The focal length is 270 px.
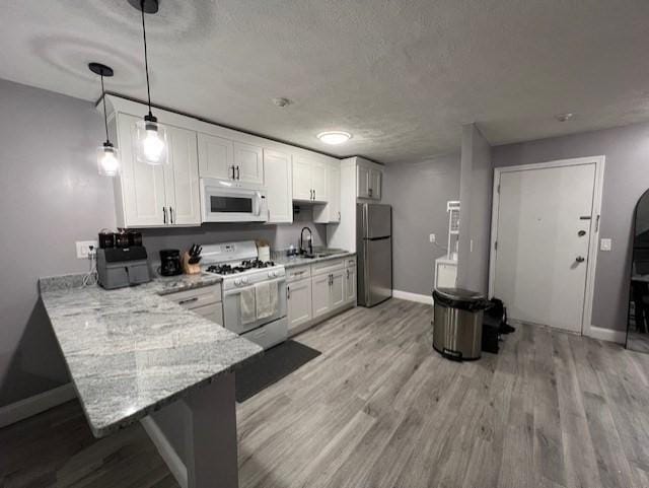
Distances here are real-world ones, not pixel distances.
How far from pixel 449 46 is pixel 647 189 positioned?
9.82 feet

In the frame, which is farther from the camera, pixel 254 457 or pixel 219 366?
pixel 254 457

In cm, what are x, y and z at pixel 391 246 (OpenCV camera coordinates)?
(119, 4, 470)

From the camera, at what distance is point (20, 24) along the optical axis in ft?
4.35

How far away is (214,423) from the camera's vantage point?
1.02 metres

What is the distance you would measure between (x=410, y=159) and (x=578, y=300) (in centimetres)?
289

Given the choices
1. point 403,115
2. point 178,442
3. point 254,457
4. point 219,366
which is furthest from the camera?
point 403,115

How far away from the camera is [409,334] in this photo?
3.26 m

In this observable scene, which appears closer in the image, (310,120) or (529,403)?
(529,403)

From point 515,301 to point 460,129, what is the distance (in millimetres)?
2405

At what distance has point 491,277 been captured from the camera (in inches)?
146

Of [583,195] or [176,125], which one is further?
[583,195]

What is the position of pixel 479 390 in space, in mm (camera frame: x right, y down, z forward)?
(1284, 1213, 2207)

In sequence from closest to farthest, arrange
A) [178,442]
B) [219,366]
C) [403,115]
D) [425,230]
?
1. [219,366]
2. [178,442]
3. [403,115]
4. [425,230]

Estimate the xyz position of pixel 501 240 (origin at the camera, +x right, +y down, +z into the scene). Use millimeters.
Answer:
(2408, -41, 3617)

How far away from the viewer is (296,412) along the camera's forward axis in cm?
198

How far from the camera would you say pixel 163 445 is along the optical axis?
154 cm

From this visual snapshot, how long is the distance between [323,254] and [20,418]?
317 cm

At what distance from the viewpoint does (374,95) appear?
6.89 feet

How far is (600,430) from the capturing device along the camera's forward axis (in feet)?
5.82

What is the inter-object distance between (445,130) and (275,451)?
10.8 feet

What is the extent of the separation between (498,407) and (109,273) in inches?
122

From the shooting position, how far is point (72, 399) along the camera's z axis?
7.08 ft
